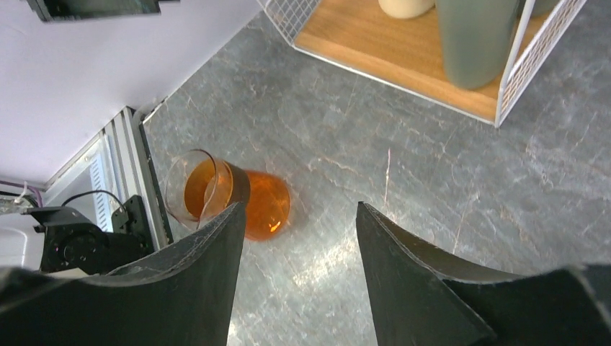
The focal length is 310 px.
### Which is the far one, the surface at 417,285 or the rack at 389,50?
rack at 389,50

